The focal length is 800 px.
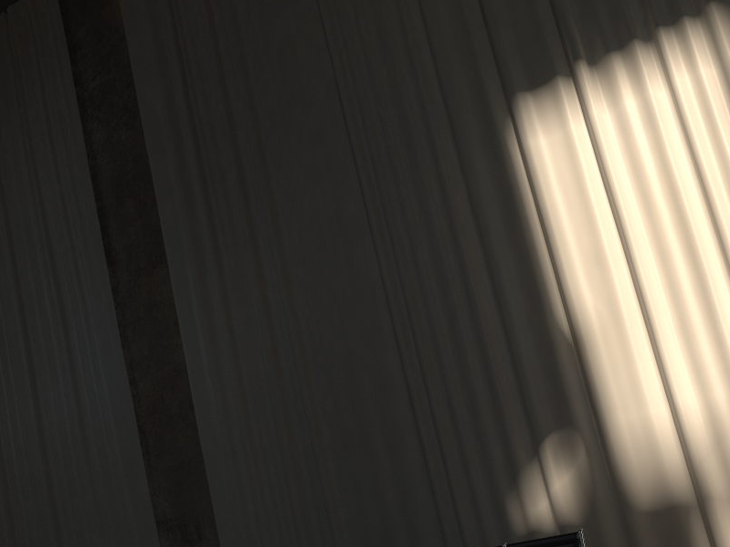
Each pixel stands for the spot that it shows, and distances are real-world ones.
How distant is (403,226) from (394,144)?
775mm

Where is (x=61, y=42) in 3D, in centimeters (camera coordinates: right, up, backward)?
(-377, 285, -1036)

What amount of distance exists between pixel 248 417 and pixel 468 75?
3.92m

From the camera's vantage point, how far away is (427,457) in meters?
7.05

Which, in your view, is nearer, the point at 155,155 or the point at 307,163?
the point at 307,163

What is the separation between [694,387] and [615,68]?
264 cm

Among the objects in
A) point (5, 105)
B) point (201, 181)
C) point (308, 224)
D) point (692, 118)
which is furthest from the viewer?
point (5, 105)

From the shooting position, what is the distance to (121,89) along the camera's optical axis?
9949 mm

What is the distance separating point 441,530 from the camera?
6977mm

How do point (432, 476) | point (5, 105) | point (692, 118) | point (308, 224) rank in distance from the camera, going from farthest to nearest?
point (5, 105) → point (308, 224) → point (432, 476) → point (692, 118)

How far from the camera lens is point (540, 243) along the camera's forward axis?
693 centimetres

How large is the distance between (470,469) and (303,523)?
1.84 m

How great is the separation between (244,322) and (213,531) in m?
2.30

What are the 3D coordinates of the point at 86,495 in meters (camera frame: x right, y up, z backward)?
(-3.30, -2.62, -9.20)

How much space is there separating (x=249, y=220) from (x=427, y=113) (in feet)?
7.18

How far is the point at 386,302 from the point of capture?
7.59 m

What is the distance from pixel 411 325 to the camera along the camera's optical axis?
742 centimetres

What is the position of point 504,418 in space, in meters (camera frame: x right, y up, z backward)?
(1.19, -1.23, -6.75)

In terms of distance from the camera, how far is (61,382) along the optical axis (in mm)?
9622

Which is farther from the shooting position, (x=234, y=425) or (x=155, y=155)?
(x=155, y=155)

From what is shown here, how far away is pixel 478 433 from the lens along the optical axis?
691 centimetres

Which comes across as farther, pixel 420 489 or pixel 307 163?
pixel 307 163

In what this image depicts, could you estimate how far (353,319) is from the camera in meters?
7.70
